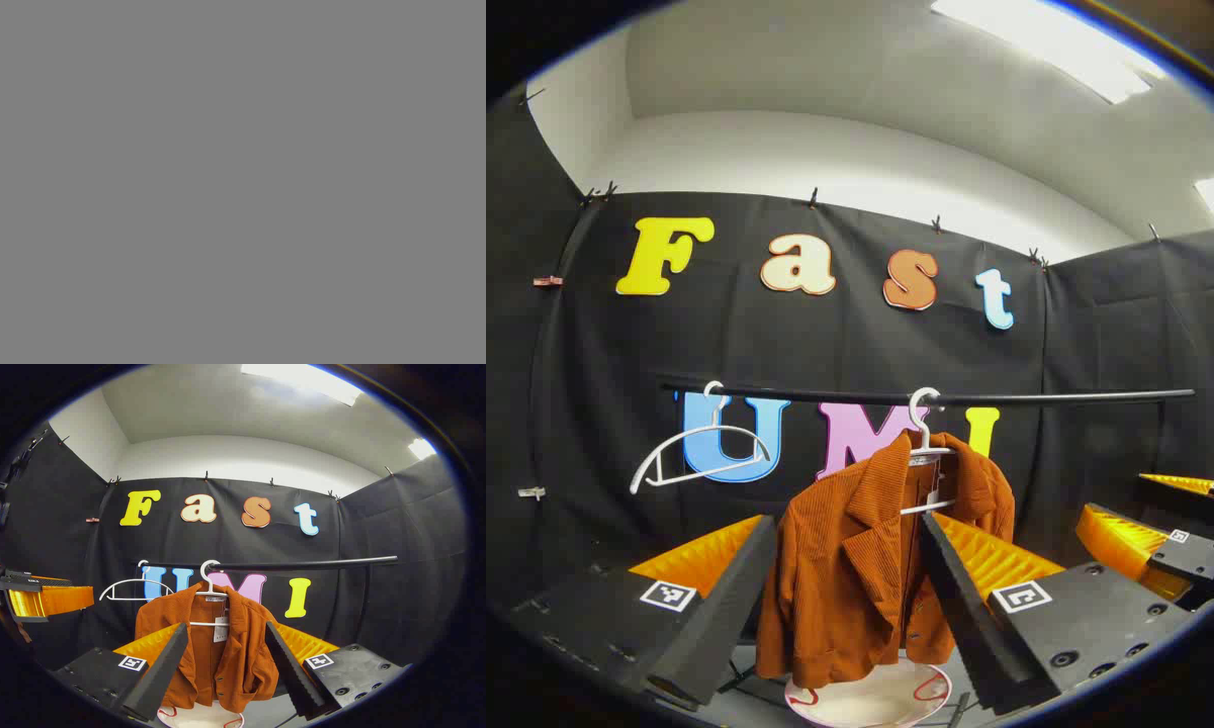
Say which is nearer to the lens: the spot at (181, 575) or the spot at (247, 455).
The spot at (181, 575)

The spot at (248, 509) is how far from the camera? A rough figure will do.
43 inches

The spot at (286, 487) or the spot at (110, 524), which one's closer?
The spot at (110, 524)

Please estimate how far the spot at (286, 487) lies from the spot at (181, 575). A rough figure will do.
44 inches

